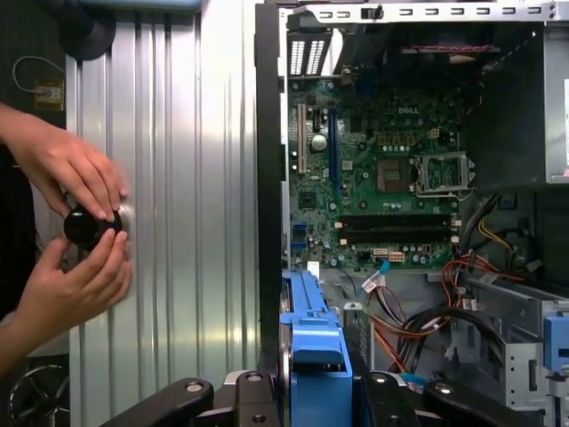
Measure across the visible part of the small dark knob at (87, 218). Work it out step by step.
True size: about 4.8 cm
Opposite edges: (78, 205), (101, 238)
Size in pixels = sqrt((101 - 78)^2 + (238 - 205)^2) = 40 px
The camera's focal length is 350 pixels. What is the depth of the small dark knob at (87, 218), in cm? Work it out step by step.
Distance = focal length * true size / size in pixels = 350 * 4.8 / 40 = 42.0 cm
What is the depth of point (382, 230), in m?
0.445
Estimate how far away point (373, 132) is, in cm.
44.6
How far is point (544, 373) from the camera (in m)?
0.308
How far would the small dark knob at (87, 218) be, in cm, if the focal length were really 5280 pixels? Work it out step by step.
Distance = focal length * true size / size in pixels = 5280 * 4.8 / 40 = 633.6 cm
